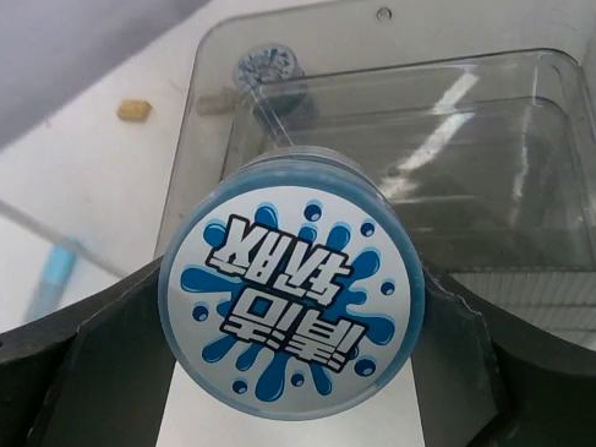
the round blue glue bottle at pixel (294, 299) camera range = 111 millimetres
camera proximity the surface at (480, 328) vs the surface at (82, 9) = The surface at (480, 328)
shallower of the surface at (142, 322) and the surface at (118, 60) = The surface at (142, 322)
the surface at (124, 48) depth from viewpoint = 611 millimetres
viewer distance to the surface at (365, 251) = 108 millimetres
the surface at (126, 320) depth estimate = 101 millimetres
